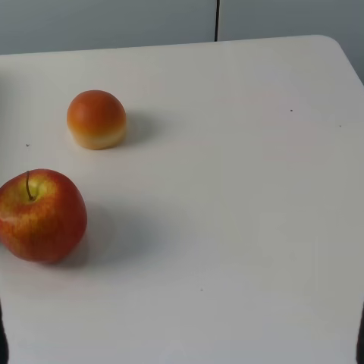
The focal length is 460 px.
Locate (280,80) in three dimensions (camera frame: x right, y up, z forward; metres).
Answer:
(0.128, 0.132, 0.604)

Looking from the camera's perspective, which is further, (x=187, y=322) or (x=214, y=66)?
(x=214, y=66)

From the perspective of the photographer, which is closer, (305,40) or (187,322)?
(187,322)

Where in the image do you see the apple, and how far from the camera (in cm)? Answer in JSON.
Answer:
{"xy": [38, 216], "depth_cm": 37.0}

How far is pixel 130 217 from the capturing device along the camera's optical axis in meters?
0.455

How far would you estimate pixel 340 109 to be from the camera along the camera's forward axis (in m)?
0.566

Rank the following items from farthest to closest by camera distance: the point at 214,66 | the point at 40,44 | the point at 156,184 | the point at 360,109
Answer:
1. the point at 40,44
2. the point at 214,66
3. the point at 360,109
4. the point at 156,184

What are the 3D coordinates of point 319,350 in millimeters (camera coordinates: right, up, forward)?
(109, -134, 371)

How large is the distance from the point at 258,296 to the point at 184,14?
53.8 cm

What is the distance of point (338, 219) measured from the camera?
0.457 m

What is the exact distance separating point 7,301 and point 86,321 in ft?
0.241

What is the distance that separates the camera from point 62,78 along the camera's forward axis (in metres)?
0.607

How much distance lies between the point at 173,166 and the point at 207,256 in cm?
12.0

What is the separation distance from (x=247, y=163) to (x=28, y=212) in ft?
0.796

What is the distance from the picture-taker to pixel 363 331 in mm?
117

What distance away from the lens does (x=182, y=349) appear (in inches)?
14.54

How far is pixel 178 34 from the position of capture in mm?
803

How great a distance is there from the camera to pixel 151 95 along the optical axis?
58.4 cm
